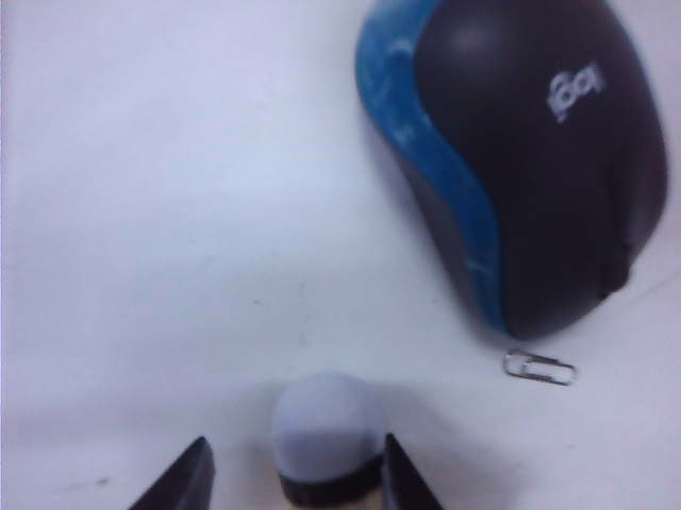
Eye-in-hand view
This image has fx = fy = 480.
### Please report the distance between the lens and the cork at (325, 420). [centimetres] Use a full sentence.
The distance between the lens and the cork at (325, 420) is 13.2 centimetres.

### 4 centimetres — is the spot at (27, 114) closer than that to the camera?
No

### How far into the scene is the spot at (99, 438), counting from the camera? [centimetres] Tell me briefly.
The spot at (99, 438) is at a depth of 11.4 centimetres.

### What's the camera depth reading for the paper clip at (542, 368)? [centimetres] Use a full sentence.
The range from the camera to the paper clip at (542, 368) is 15.4 centimetres.

### What is the depth value of the spot at (486, 226)? [centimetres] Use a full sentence.
In this image, the depth of the spot at (486, 226) is roughly 10.1 centimetres.

### Of the two, the spot at (355, 417) and the spot at (578, 461), which is closest to the camera? Use a full sentence.
In the comparison between the spot at (355, 417) and the spot at (578, 461), the closer to the camera is the spot at (355, 417).

